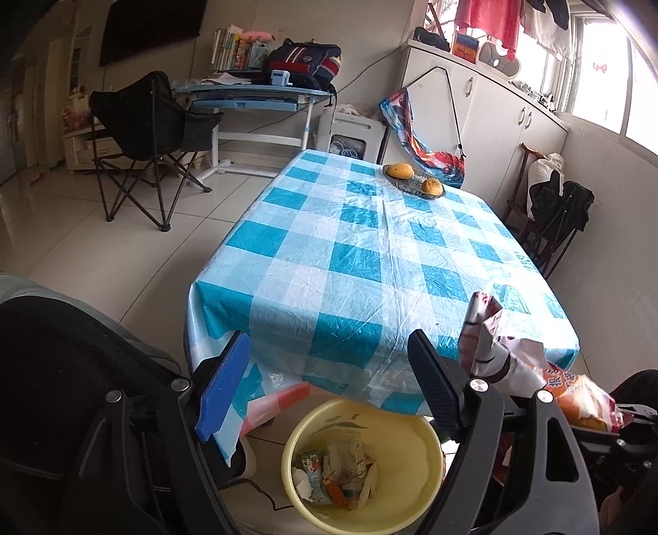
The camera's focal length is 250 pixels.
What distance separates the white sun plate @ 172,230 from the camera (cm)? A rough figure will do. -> not found
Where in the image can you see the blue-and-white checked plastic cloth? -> 370,247
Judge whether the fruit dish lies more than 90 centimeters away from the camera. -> nope
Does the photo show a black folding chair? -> yep
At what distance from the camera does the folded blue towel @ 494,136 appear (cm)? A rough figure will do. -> folded blue towel not found
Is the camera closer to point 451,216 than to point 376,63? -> yep
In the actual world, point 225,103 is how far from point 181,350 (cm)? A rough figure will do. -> about 110 centimeters
